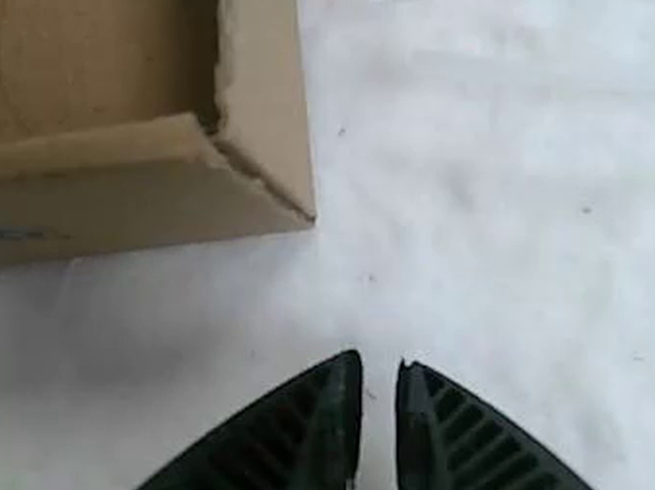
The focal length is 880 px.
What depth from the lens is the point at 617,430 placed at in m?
0.16

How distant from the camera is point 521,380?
0.537 feet

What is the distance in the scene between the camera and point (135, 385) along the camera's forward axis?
177mm

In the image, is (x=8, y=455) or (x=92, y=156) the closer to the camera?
(x=92, y=156)

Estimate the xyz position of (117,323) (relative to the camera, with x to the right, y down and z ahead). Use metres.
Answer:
(-0.042, 0.016, 0.180)

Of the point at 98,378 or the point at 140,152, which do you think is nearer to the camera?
the point at 140,152

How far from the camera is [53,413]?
18.0 centimetres

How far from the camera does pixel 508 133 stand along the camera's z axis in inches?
6.65

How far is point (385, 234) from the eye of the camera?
171 mm

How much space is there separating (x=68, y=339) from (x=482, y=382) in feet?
0.27

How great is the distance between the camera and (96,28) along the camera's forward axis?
0.556ft

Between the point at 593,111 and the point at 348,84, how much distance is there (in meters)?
0.05

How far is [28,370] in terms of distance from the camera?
182 millimetres

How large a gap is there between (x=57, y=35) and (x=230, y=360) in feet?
0.23

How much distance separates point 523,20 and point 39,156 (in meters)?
0.10

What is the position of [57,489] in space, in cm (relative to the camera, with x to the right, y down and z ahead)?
(-5.3, 4.8, 17.7)

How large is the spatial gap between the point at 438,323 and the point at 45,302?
8.0cm

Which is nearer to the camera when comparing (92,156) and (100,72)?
(92,156)

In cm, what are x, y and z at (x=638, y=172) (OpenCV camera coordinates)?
(5.9, -1.4, 16.5)

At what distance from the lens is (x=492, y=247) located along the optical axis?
169 millimetres

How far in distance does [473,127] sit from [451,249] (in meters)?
0.02
